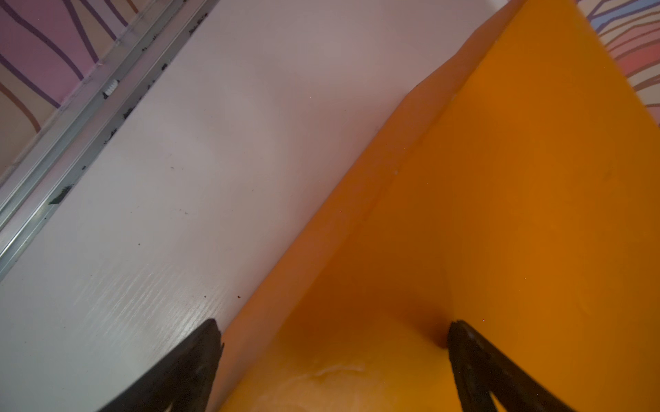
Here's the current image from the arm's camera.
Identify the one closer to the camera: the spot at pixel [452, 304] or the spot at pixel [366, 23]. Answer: The spot at pixel [452, 304]
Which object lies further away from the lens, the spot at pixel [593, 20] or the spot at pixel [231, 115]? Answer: The spot at pixel [593, 20]
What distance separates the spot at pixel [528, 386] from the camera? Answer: ~2.5 inches
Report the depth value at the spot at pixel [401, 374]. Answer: ~3.6 inches
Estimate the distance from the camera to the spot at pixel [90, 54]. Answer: ~7.8 inches
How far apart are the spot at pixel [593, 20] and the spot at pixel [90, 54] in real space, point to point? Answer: ~19.2 inches
